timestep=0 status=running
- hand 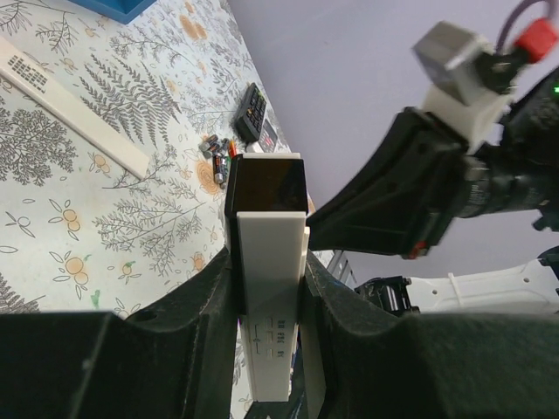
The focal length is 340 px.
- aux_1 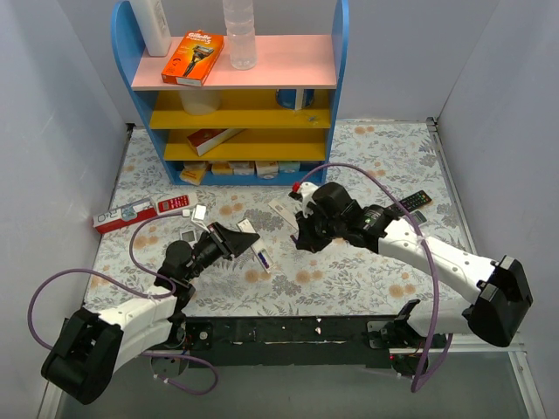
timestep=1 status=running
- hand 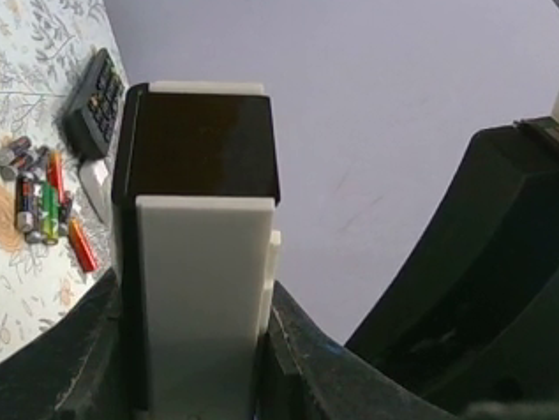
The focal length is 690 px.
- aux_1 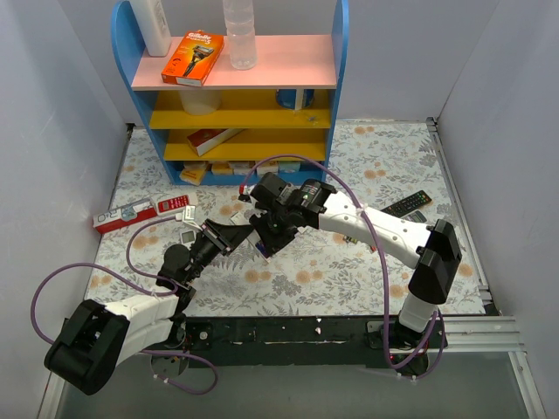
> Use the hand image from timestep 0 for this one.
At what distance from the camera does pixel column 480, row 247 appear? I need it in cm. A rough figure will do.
Pixel column 480, row 247 sits about 73 cm away.
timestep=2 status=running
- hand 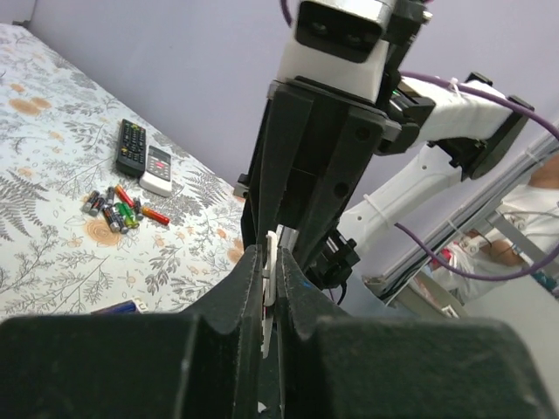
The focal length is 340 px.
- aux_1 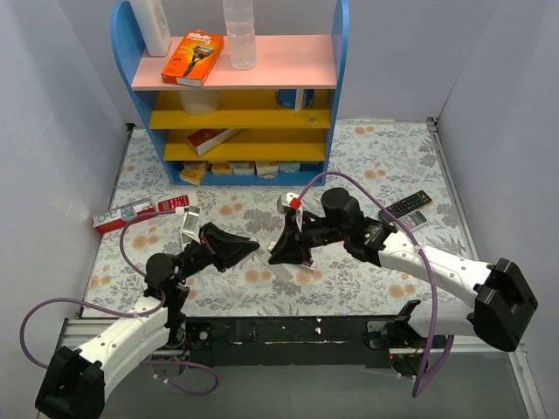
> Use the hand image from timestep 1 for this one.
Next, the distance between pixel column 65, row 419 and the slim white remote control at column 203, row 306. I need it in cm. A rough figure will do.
About 3 cm apart.
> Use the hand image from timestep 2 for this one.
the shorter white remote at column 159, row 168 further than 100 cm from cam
No
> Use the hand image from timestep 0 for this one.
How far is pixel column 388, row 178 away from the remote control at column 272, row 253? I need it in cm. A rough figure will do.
About 17 cm, straight-line.
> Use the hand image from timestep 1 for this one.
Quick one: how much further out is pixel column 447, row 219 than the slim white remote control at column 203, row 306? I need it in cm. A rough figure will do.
It's 8 cm deeper.
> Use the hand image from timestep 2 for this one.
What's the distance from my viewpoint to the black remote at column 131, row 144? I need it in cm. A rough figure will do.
It's about 59 cm away.
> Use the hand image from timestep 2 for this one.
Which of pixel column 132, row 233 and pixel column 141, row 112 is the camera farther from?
Looks like pixel column 141, row 112.
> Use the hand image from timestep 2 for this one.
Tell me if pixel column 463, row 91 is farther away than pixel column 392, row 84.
Yes
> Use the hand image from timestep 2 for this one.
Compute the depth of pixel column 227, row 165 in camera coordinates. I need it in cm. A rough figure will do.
It's about 81 cm away.
